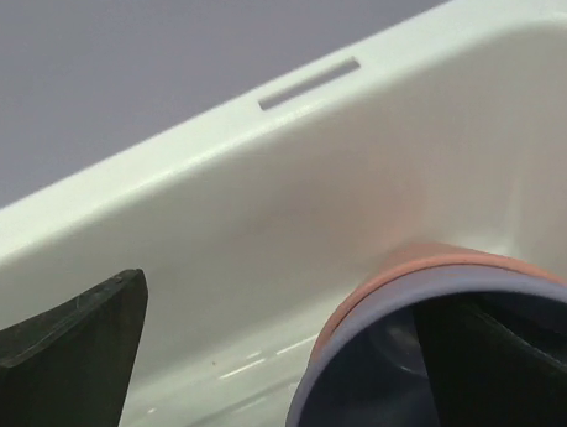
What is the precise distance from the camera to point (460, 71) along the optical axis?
172 mm

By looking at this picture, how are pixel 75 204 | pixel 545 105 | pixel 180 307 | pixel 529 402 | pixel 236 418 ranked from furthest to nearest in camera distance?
pixel 236 418
pixel 180 307
pixel 545 105
pixel 75 204
pixel 529 402

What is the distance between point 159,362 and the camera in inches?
10.08

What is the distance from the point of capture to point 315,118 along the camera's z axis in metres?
0.167

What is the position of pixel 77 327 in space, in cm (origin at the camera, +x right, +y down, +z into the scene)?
(-4.3, 2.4, 10.0)

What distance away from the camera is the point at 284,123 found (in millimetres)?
167

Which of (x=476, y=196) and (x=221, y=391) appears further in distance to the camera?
(x=221, y=391)

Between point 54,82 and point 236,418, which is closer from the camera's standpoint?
point 54,82

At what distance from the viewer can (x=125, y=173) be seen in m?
0.168

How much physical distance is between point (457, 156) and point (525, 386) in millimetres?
142

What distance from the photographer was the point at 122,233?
0.172 m

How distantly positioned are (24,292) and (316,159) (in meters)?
0.117

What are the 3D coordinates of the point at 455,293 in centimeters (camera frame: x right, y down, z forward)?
(4.1, 1.9, 11.6)

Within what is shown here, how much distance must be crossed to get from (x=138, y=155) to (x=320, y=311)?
142 mm

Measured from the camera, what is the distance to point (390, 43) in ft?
0.565

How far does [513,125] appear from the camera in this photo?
19.9cm

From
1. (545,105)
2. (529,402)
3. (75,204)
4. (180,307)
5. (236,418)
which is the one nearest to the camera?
(529,402)

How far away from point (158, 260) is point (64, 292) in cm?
3.7

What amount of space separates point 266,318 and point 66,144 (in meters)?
0.138

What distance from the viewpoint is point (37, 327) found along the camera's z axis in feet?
0.317

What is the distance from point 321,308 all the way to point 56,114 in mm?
170

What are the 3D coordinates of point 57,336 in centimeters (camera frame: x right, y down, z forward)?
(-4.4, 2.4, 9.2)

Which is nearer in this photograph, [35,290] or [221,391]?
[35,290]
